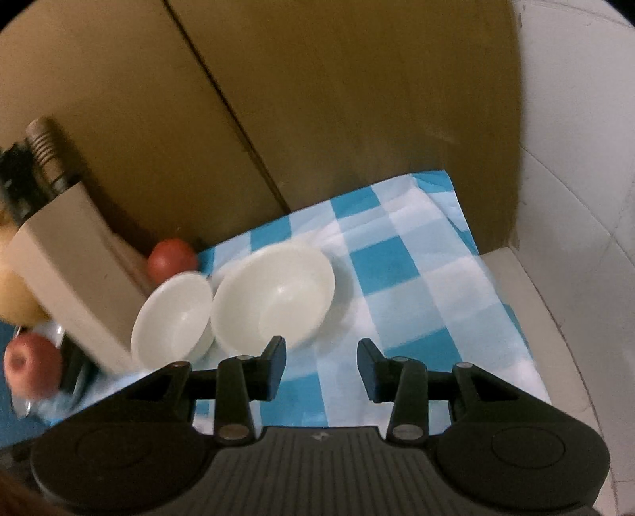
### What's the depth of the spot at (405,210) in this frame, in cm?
Around 30.8 centimeters.

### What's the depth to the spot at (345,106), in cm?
Around 28.1 centimeters.

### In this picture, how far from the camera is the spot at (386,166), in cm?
Around 34.4 centimeters.

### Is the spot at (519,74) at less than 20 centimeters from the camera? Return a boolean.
False

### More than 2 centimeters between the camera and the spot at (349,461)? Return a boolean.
True

